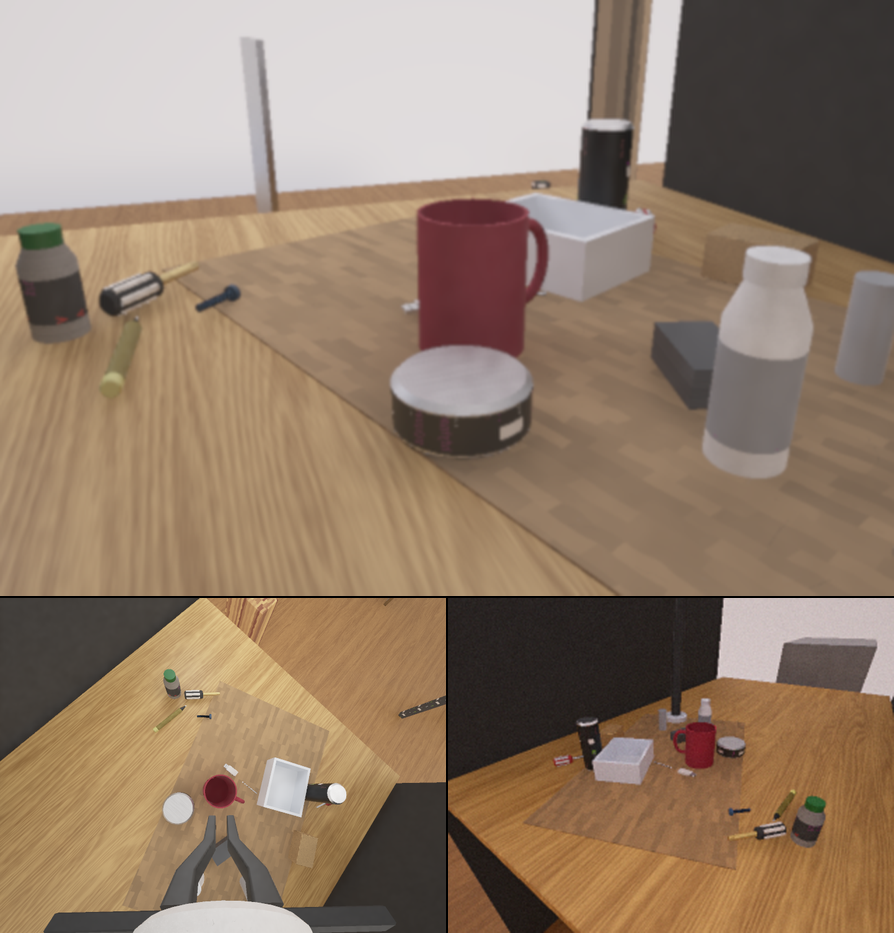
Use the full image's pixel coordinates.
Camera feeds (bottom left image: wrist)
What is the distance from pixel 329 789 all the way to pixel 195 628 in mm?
648

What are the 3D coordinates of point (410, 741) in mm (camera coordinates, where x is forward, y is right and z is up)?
(1715, 1921, 238)

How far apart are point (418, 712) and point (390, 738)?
0.313 m

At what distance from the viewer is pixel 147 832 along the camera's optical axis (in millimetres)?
464

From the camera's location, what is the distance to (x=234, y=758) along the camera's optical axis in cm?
52.4

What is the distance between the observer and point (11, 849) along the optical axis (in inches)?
16.32

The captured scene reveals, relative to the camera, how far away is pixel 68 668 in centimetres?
42.5

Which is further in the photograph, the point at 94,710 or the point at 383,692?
the point at 383,692

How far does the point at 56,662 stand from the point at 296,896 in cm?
88.9

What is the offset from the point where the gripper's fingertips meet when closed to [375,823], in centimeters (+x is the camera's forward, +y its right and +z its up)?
(50.5, 55.9, -17.6)

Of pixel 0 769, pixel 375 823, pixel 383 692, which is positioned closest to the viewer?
pixel 0 769

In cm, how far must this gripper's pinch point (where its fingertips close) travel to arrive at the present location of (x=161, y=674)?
56.1

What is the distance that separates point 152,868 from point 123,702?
48.2 cm

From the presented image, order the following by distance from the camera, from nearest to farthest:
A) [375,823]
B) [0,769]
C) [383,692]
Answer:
[0,769] → [375,823] → [383,692]

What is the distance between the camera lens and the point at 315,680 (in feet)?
5.380

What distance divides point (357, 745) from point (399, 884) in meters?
0.419

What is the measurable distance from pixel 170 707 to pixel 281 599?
2.061m

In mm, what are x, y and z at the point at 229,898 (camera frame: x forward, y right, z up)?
(472, 18, -375)

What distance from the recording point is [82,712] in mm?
478

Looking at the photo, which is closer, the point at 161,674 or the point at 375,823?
the point at 161,674

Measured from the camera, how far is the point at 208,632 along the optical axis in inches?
22.38

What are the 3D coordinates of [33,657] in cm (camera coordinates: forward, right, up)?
(35.7, -40.4, 23.0)

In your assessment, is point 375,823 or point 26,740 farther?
point 375,823

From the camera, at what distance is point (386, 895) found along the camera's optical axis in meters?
0.452

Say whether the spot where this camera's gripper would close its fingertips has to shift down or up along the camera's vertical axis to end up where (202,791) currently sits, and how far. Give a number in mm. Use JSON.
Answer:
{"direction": "down", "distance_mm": 40}

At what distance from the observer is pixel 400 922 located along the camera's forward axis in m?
0.398

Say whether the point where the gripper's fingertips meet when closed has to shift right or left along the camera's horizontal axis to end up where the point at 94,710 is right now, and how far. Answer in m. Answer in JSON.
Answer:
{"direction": "left", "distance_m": 0.370}
